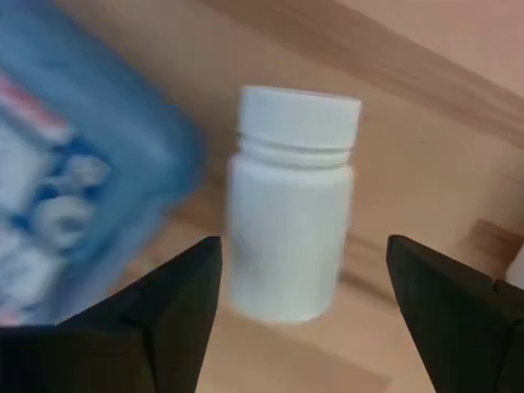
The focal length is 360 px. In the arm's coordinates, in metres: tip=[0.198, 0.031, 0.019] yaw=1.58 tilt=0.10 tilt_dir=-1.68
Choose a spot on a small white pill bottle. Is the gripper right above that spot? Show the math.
Small white pill bottle: pixel (293, 207)
Spot straight below the gripper: (314, 257)
Error right in the picture: about -0.007 m
Error up in the picture: about 0.017 m
Picture right, in the arm's axes = (cos(yaw), sin(yaw)) = (cos(1.58), sin(1.58)) = (-0.009, 1.000)
Picture up, in the arm's axes = (-sin(yaw), cos(yaw)) = (-1.000, -0.009)
Move = error right * picture right + error up * picture up = -0.007 * (-0.009, 1.000) + 0.017 * (-1.000, -0.009) = (-0.017, -0.007) m
New position = tip + move = (0.198, 0.031) + (-0.017, -0.007) = (0.181, 0.024) m
Distance to move = sqrt((-0.017)^2 + (-0.007)^2) = 0.018 m
Lined up (within 0.02 m)? 0.018 < 0.02, so yes
